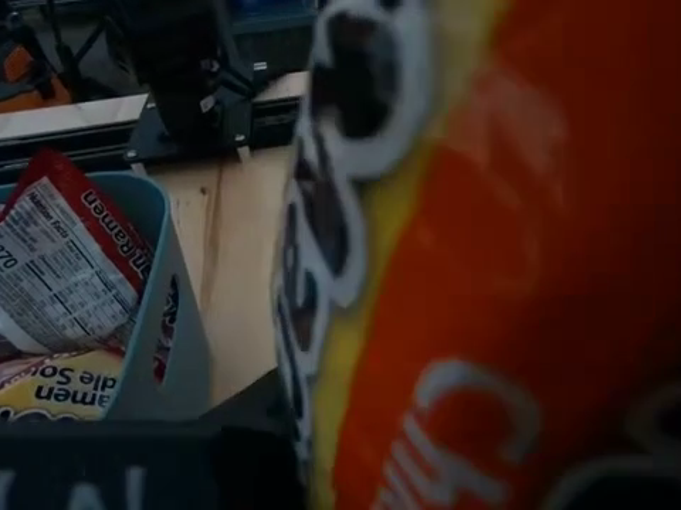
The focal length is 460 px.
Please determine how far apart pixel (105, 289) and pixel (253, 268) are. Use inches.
4.9 inches

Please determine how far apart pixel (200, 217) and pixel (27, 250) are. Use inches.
7.5 inches

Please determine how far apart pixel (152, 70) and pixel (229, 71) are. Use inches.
3.4 inches

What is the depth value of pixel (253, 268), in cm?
36.5 centimetres

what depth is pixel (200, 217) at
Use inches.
16.5 inches

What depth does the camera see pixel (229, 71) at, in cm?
50.2 centimetres

